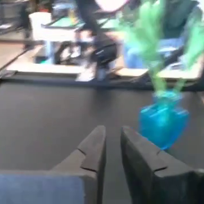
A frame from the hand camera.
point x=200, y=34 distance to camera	24.2 centimetres
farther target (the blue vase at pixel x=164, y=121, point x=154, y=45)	the blue vase at pixel x=164, y=121
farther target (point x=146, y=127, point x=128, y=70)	point x=128, y=70
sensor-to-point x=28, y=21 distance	434.7 centimetres
